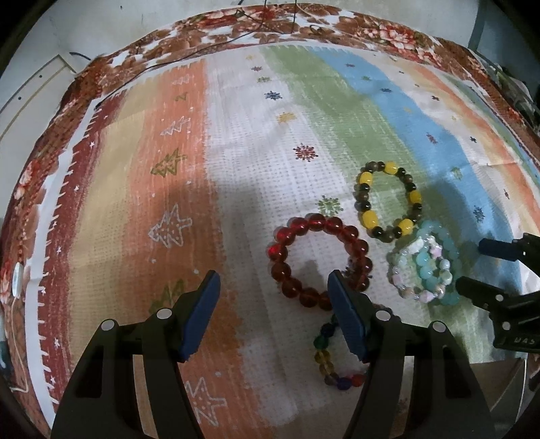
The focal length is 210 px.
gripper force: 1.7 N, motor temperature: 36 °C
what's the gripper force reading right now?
the gripper force is 1.7 N.
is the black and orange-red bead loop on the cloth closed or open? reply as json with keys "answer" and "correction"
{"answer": "it looks like an open curve", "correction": "the loop with black beads has yellow ones, not orange-red"}
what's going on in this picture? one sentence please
several beaded loops that look like bracelets are lying on a striped, patterned cloth, with black gripper fingers reaching in from the bottom and right edges.
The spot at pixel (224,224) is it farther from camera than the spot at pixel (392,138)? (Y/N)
N.
